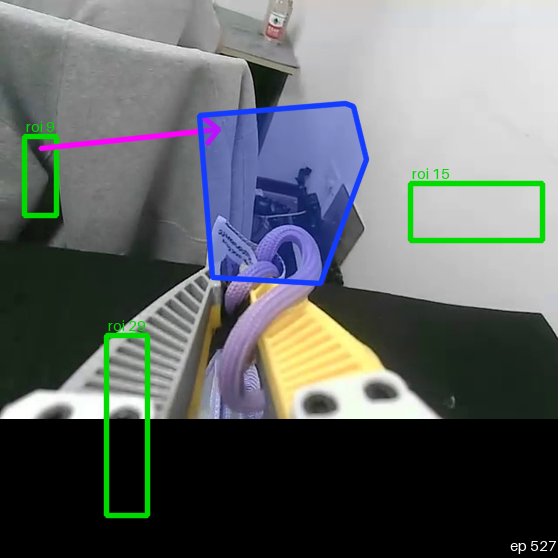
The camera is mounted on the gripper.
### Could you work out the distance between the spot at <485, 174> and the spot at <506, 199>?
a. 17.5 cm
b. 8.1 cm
b

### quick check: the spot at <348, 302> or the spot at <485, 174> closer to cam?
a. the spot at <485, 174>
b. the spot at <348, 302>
b

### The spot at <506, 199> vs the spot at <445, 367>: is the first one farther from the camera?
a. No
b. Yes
b

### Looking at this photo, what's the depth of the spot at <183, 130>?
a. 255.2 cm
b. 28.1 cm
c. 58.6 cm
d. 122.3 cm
c

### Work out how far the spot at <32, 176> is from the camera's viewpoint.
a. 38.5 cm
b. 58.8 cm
b

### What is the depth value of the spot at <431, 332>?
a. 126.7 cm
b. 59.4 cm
b

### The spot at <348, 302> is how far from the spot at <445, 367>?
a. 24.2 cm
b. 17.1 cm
b

